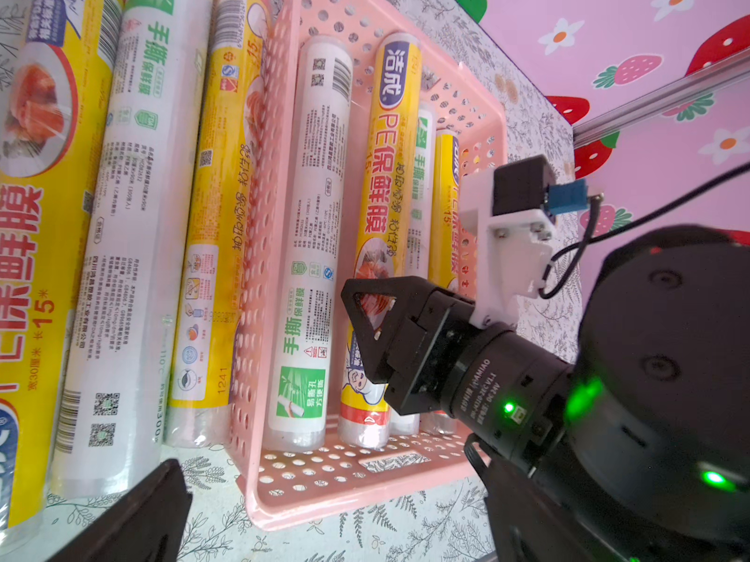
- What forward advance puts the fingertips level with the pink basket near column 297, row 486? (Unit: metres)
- About 0.06 m.
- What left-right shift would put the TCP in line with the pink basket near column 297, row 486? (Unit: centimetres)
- 3 cm to the left or so.
